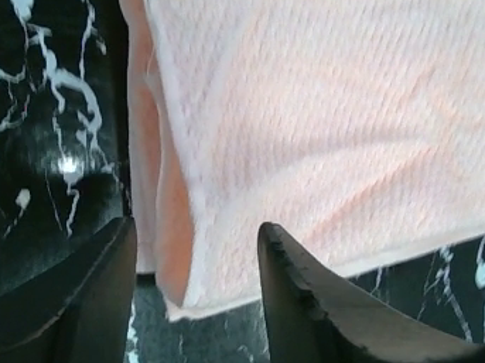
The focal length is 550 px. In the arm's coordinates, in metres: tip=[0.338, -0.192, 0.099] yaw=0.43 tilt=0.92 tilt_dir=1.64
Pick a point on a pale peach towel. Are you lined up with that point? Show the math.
Pale peach towel: pixel (392, 106)
Where the gripper would land if it went straight down: (110, 208)
Offset right in the picture ~ 0.125 m
Offset up in the picture ~ 0.046 m
Picture right, in the arm's axes = (cos(yaw), sin(yaw)) = (cos(0.43), sin(0.43)) = (0.909, 0.417)
Picture up, in the arm's axes = (-sin(yaw), cos(yaw)) = (-0.417, 0.909)
Move = offset right * picture right + offset up * picture up = 0.125 * (0.909, 0.417) + 0.046 * (-0.417, 0.909) = (0.094, 0.094) m
Target = tip + move = (0.338, -0.192) + (0.094, 0.094) = (0.432, -0.098) m
Distance to move = sqrt(0.094**2 + 0.094**2) = 0.133 m
Lined up (within 0.02 m)? 0.133 >= 0.02, so no
